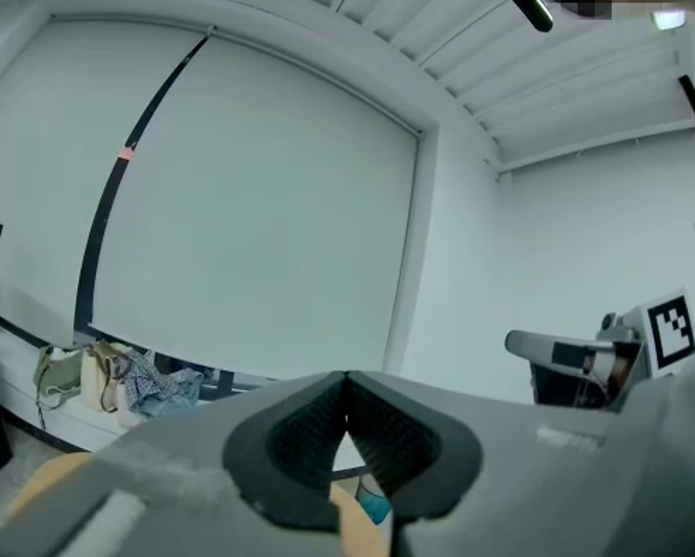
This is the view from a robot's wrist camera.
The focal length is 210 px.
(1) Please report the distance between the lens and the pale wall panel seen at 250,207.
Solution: 95.7 centimetres
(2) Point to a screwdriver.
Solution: Screwdriver not found
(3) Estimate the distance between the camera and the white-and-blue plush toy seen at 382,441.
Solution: White-and-blue plush toy not found
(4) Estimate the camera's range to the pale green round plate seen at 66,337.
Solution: Not visible
